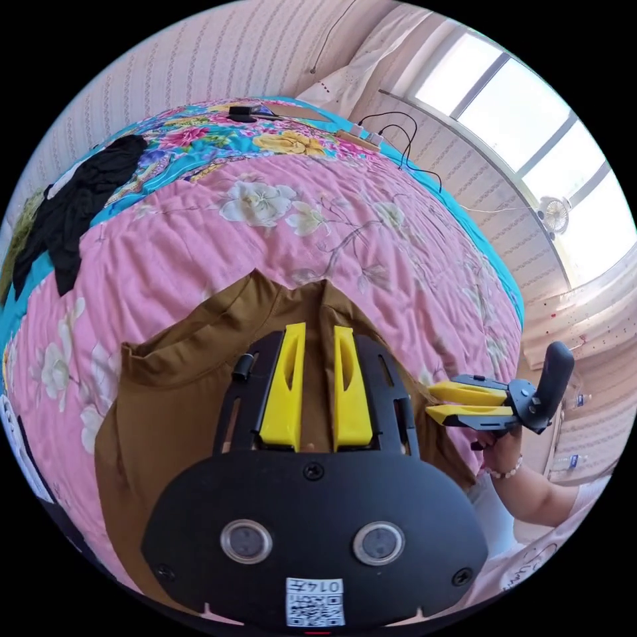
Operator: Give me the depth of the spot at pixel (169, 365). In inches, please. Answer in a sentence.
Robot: The spot at pixel (169, 365) appears at a camera distance of 5.5 in.
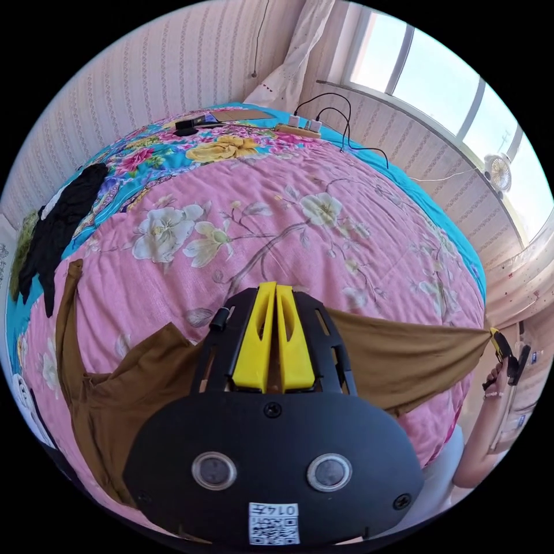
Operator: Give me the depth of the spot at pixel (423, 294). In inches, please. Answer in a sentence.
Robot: The spot at pixel (423, 294) appears at a camera distance of 8.7 in.
